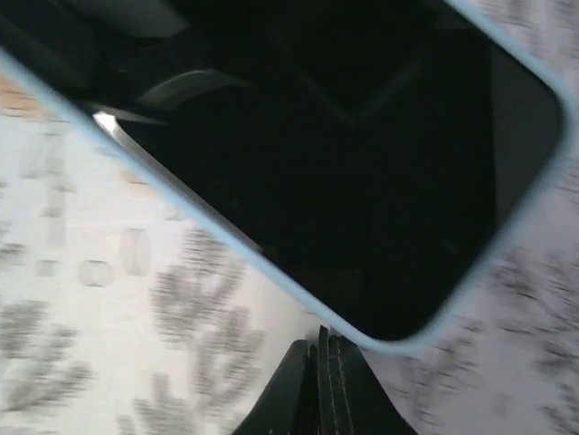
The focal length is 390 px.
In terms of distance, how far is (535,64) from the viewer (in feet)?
0.31

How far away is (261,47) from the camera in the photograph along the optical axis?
0.10 m

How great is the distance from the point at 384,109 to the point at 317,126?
1.7 centimetres

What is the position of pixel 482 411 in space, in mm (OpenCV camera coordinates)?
(50, 50, 95)

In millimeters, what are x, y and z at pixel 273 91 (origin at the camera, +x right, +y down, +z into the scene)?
(-4, -31, 96)

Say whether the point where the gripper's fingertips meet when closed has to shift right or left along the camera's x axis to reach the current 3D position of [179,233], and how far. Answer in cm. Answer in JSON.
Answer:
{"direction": "left", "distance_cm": 3.6}

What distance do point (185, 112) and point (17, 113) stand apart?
42mm

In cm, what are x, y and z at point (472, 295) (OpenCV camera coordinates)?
(4.7, 2.0, 9.5)

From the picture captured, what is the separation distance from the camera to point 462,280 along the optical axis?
95mm

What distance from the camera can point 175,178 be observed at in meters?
0.10

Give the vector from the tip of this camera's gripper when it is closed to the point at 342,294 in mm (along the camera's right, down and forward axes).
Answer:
(4, -16, 1)

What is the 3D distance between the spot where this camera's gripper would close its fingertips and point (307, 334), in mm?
7

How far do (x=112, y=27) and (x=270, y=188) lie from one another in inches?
2.18

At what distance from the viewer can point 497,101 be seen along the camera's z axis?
0.311 ft

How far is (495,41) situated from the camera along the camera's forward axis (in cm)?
9.5

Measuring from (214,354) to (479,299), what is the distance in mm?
68

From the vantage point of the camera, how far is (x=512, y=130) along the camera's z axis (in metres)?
0.10

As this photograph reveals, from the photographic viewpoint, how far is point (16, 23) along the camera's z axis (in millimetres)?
99

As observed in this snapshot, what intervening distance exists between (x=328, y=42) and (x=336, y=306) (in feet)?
0.21

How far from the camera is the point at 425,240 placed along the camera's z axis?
0.312ft

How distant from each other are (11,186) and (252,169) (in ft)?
0.20
